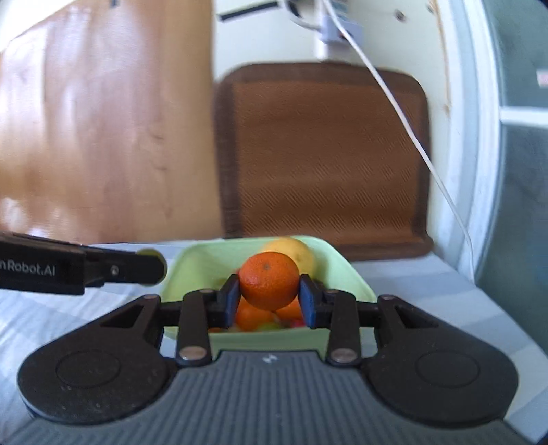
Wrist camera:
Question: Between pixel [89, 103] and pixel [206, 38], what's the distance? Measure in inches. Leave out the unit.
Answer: 10.2

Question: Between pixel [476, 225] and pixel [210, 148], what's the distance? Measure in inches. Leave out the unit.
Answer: 19.2

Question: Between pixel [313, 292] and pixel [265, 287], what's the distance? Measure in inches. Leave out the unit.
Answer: 1.0

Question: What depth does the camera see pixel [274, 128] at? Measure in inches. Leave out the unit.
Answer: 14.8

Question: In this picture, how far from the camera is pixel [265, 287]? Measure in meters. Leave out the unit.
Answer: 0.119

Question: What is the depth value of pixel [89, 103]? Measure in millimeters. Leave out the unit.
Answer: 375

